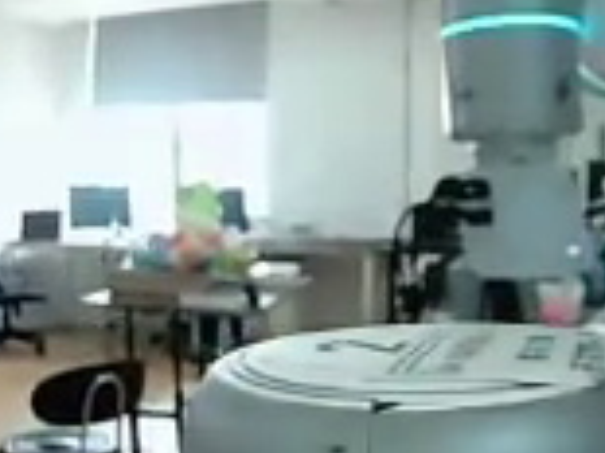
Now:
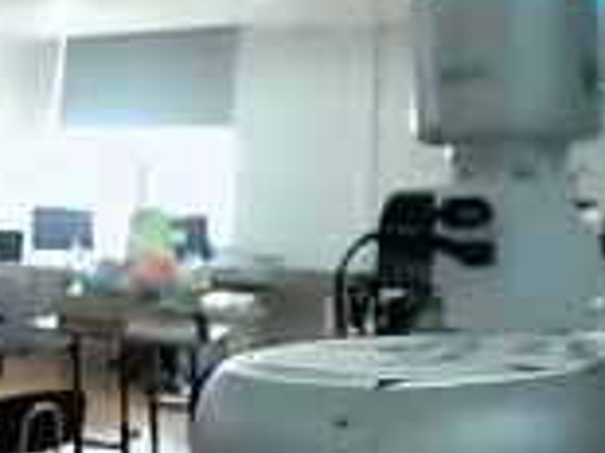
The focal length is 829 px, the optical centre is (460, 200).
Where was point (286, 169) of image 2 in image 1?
[320, 140]
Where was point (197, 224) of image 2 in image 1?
[233, 197]
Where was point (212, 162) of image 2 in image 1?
[247, 135]
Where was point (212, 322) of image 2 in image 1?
[260, 291]
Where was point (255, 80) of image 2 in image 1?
[287, 53]
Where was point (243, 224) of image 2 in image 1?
[279, 195]
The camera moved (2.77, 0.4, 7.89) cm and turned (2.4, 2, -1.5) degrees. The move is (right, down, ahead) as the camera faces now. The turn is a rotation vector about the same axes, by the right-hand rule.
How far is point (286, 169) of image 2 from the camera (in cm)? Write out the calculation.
Same point in image 1: (320, 140)
Lens distortion: small
Without the rotation = (320, 140) rotated by (-2.4, -2, 1.5) degrees = (292, 171)
Shift in x = 292 - 286 = 6 px, too small to triangulate
Depth ~ 514.5 cm
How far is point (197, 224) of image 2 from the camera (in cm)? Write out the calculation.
Same point in image 1: (233, 197)
Lens distortion: too large to triangulate
Depth ~ 514.7 cm
